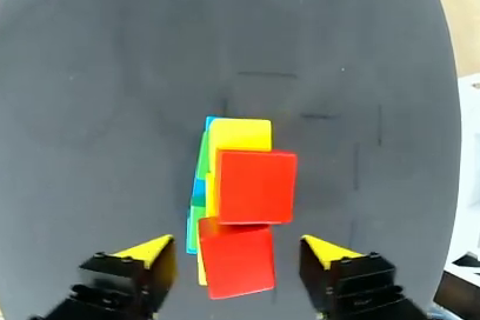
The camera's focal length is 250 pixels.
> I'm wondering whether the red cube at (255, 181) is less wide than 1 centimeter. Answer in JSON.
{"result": false}
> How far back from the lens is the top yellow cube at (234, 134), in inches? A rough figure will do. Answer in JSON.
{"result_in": 5}
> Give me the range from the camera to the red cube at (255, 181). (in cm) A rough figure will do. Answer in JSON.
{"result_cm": 10}
